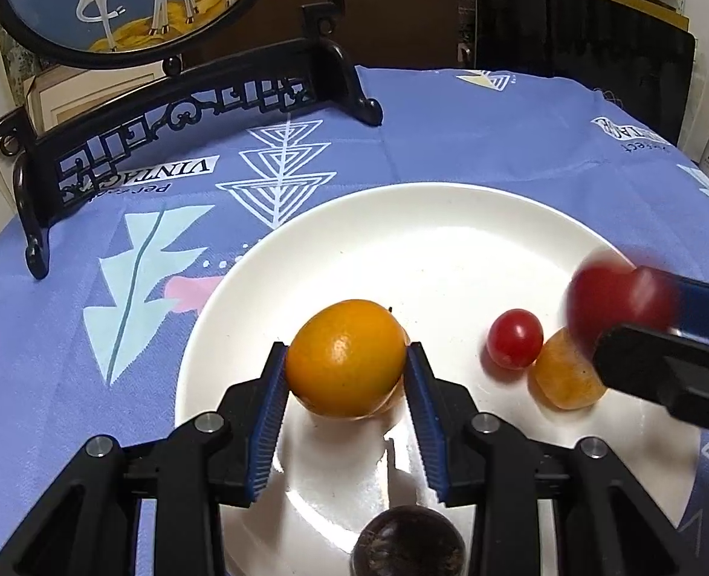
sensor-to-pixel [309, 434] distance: 15.9cm
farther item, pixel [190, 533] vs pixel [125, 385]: pixel [125, 385]
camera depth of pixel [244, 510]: 12.3cm
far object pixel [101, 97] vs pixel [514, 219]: pixel [101, 97]
